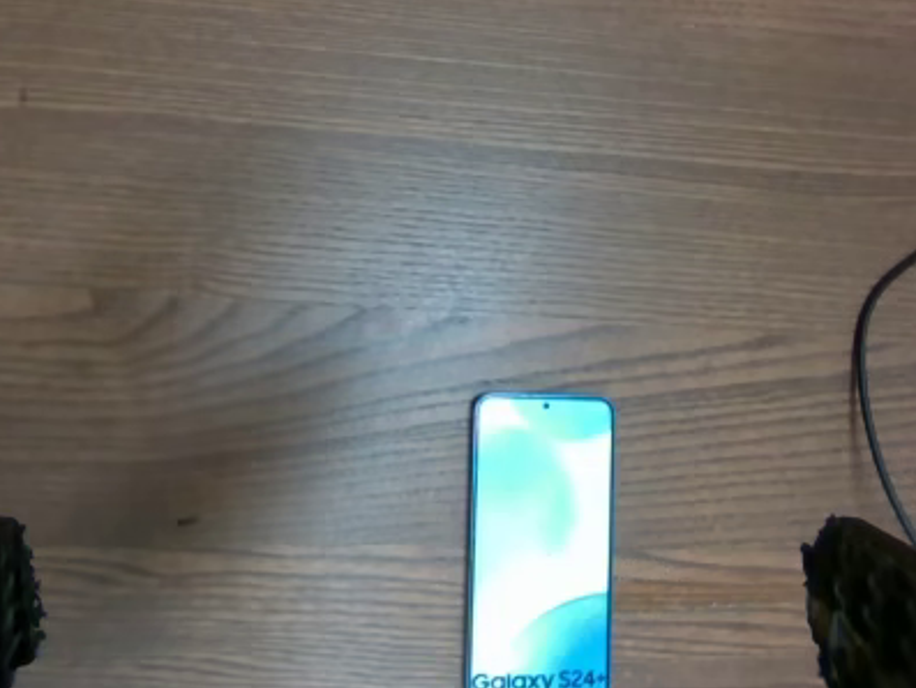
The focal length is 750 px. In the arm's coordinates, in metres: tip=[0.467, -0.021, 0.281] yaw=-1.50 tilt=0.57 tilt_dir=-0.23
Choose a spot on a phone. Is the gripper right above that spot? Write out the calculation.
Phone: at (541, 432)
Going straight down, the gripper lands at: (295, 410)
Gap right in the image ≈ 0.124 m
Gap up in the image ≈ -0.011 m
Image right, in the arm's axes = (cos(yaw), sin(yaw)) = (cos(-1.50), sin(-1.50)) = (0.071, -0.997)
Image up, in the arm's axes = (-sin(yaw), cos(yaw)) = (0.997, 0.071)
Move = gap right × image right + gap up × image up = 0.124 × (0.071, -0.997) + (-0.011) × (0.997, 0.071) = (-0.002, -0.124) m
Goal = tip + move = (0.467, -0.021) + (-0.002, -0.124) = (0.465, -0.145) m
Length of the move = √((-0.002)² + (-0.124)²) = 0.124 m
Lined up (within 0.02 m)? 0.124 ≥ 0.02, so no
